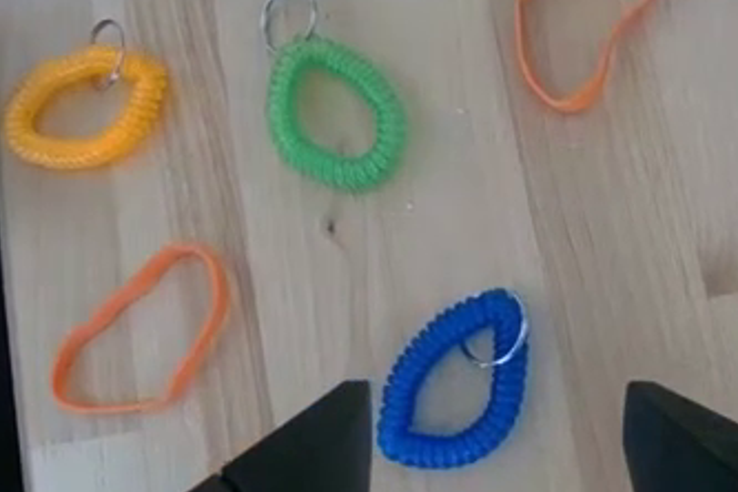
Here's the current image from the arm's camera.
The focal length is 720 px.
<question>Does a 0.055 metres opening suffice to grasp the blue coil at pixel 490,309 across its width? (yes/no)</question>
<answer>Yes</answer>
